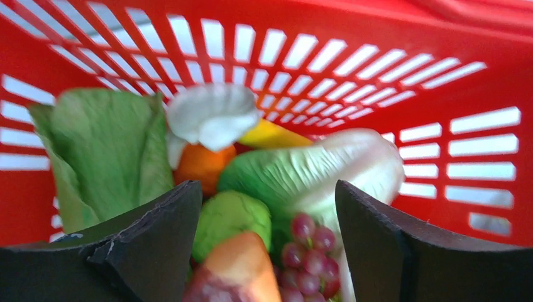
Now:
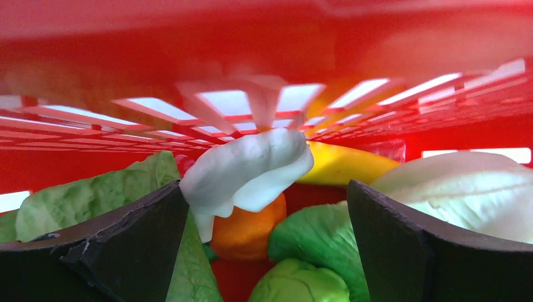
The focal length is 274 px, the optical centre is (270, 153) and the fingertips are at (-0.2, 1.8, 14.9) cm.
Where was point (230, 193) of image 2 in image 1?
[199, 120]
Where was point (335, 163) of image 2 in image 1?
[276, 136]
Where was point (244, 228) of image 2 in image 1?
[203, 164]
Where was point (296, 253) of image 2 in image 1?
[237, 187]
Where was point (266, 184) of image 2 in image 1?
[223, 128]
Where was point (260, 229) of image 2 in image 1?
[214, 166]
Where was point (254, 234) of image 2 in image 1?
[209, 169]
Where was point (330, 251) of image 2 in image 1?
[260, 184]
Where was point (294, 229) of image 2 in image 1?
[238, 167]
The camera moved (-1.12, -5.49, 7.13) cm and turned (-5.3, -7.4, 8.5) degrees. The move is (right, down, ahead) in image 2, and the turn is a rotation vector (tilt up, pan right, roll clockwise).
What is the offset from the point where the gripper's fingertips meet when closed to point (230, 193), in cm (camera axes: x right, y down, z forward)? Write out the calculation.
Match in image 1: (199, 120)
Lens distortion: small
Without the rotation = (199, 120) rotated by (5.3, 7.4, -8.5) degrees = (229, 103)
Disparity in y = 103 - 193 = -90 px
Pixels from centre = 103 - 153 = -50 px
Depth = (focal length * move down - pixels from centre * move ahead) / disparity = (274 * (-5.49) - (-50) * 7.13) / (-90) = (-1504.26 - (-356.5)) / (-90) = -1147.76 / (-90) = 12.8 cm
Right of the camera = (x - centre x) * depth / focal length = (230 - 270) * 12.8 / 274 = -1.9 cm
Down from the camera = (y - centre y) * depth / focal length = (193 - 153) * 12.8 / 274 = 1.9 cm
Offset = (right, down, depth) - fingertips = (-1.9, 1.9, 12.8) - (-0.2, 1.8, 14.9) = (-1.7, 0.1, -2.1) cm
Between the fingers? maybe
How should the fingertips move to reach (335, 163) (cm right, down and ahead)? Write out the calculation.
Match in image 1: (276, 136)
Lens distortion: small
Without the rotation = (276, 136) rotated by (5.3, 7.4, -8.5) degrees = (307, 107)
Disparity in y = 107 - 163 = -56 px
Pixels from centre = 107 - 153 = -46 px
Depth = (focal length * move down - pixels from centre * move ahead) / disparity = (274 * (-5.49) - (-46) * 7.13) / (-56) = (-1504.26 - (-327.98)) / (-56) = -1176.28 / (-56) = 21.0 cm
Right of the camera = (x - centre x) * depth / focal length = (335 - 270) * 21.0 / 274 = 5.0 cm
Down from the camera = (y - centre y) * depth / focal length = (163 - 153) * 21.0 / 274 = 0.8 cm
Offset = (right, down, depth) - fingertips = (5.0, 0.8, 21.0) - (-0.2, 1.8, 14.9) = (5.2, -1.0, 6.1) cm
Between the fingers? no
